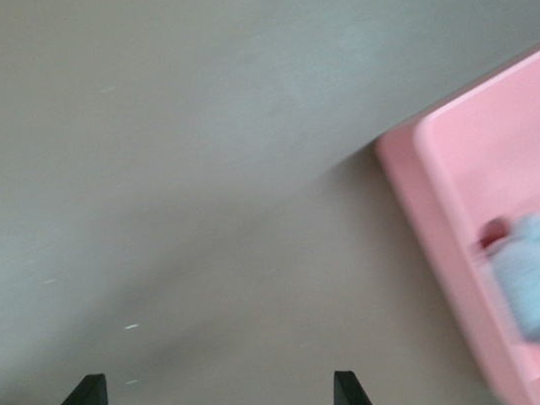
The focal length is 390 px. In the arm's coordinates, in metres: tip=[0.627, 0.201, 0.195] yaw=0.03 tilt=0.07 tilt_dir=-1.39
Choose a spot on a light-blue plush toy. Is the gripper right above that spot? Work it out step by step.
Light-blue plush toy: at (525, 259)
Spot straight below the gripper: (230, 264)
Offset right in the picture ≈ 0.244 m
Offset up in the picture ≈ 0.011 m
Picture right, in the arm's axes = (cos(yaw), sin(yaw)) = (cos(0.03), sin(0.03)) = (1.000, 0.030)
Picture up, in the arm's axes = (-sin(yaw), cos(yaw)) = (-0.030, 1.000)
Move = offset right × picture right + offset up × picture up = 0.244 × (1.000, 0.030) + 0.011 × (-0.030, 1.000) = (0.244, 0.018) m
Target = tip + move = (0.627, 0.201) + (0.244, 0.018) = (0.871, 0.219) m
Distance to move = √(0.244² + 0.018²) = 0.245 m
Lined up (within 0.02 m)? 0.245 ≥ 0.02, so no
